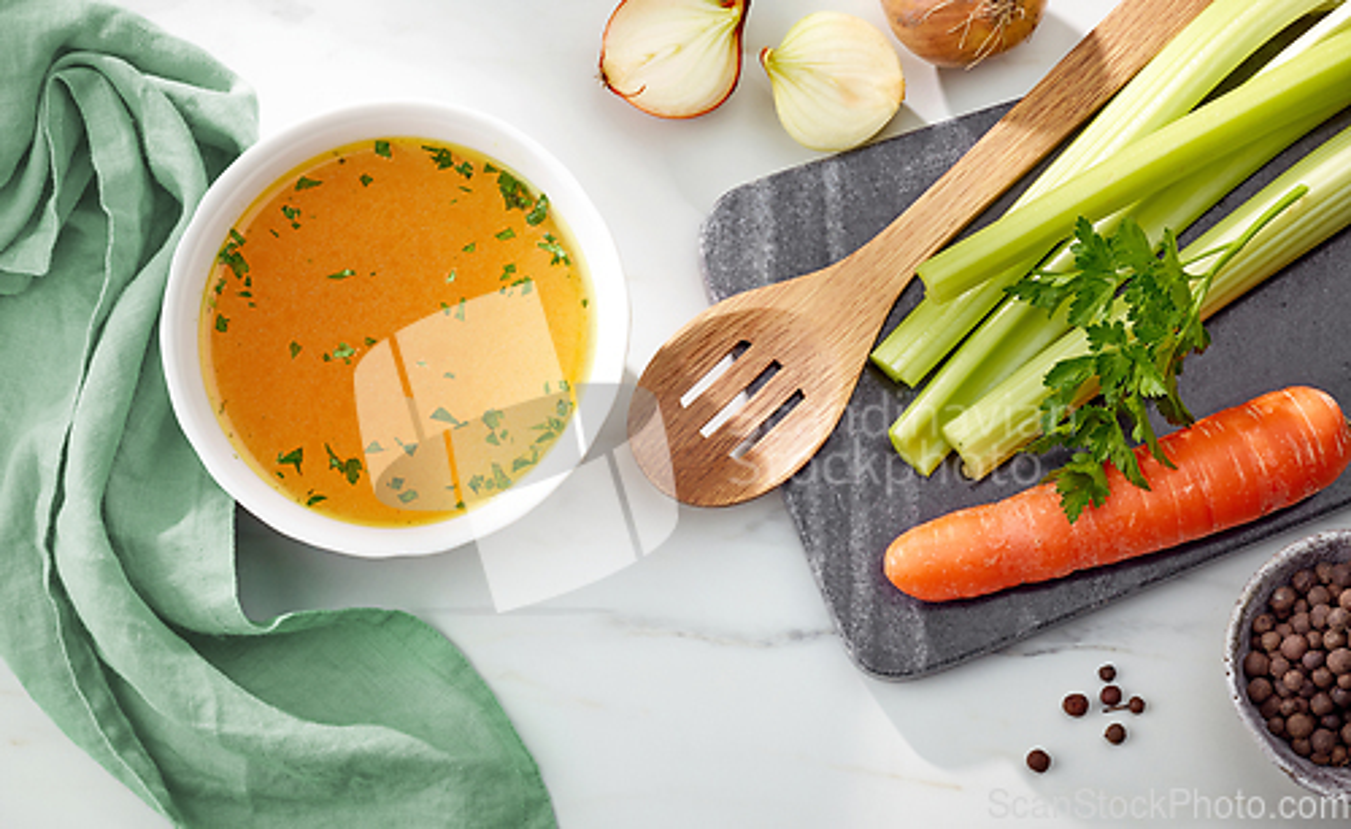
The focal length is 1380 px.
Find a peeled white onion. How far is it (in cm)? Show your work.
Position in the image: (833, 79)
Edges: (801, 20), (865, 139)
Span in pixels = √((865 − 801)² + (139 − 20)²) = 135 px
True span ≈ 4.9 cm
Depth = focal length × true span / span in pixels = 1380 × 4.9 / 135 = 50.1 cm
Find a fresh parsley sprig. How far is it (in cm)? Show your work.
Position in the image: (1122, 349)
Edges: (1068, 517), (1165, 230)
Span in pixels = √((1165 − 1068)² + (517 − 230)²) = 303 px
True span ≈ 9.8 cm
Depth = focal length × true span / span in pixels = 1380 × 9.8 / 303 = 44.6 cm
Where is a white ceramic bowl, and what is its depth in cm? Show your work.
Position in the image: (301, 152)
Edges: (176, 406), (603, 222)
Span in pixels = √((603 − 176)² + (406 − 222)²) = 465 px
True span ≈ 14.9 cm
Depth = focal length × true span / span in pixels = 1380 × 14.9 / 465 = 44.2 cm
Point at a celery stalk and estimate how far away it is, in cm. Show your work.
Position in the image: (1041, 328)
Edges: (895, 441), (1311, 122)
Span in pixels = √((1311 − 895)² + (441 − 122)²) = 524 px
True span ≈ 18.6 cm
Depth = focal length × true span / span in pixels = 1380 × 18.6 / 524 = 49.0 cm
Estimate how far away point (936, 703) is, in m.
0.502
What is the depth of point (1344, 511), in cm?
49.9
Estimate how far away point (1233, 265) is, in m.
0.478
